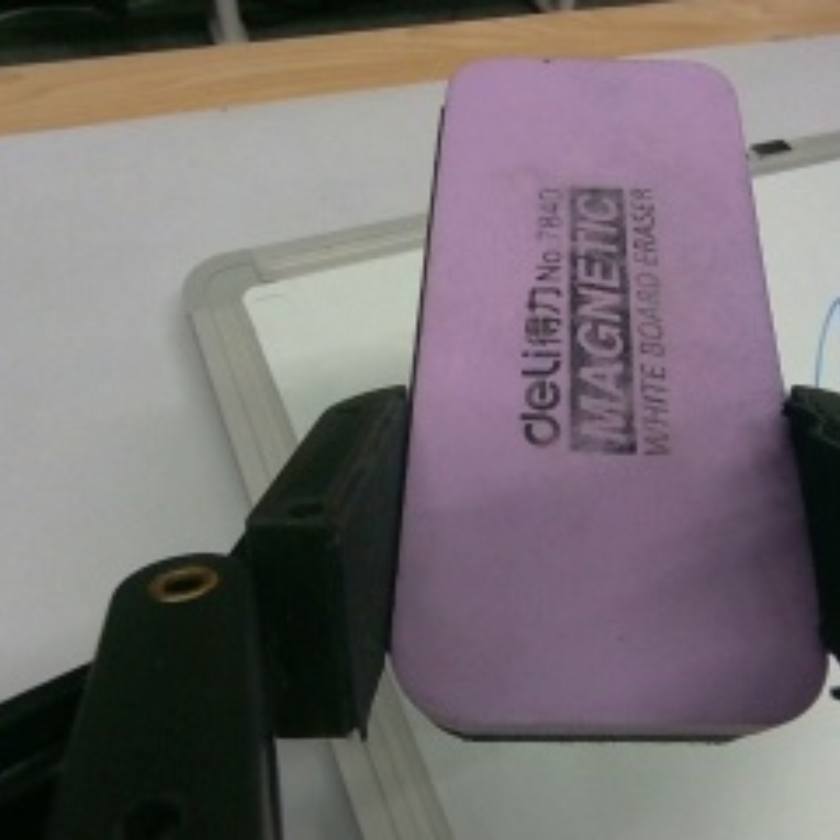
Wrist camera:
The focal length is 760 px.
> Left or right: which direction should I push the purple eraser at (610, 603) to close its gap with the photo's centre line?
left
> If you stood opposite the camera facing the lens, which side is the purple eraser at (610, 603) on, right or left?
left
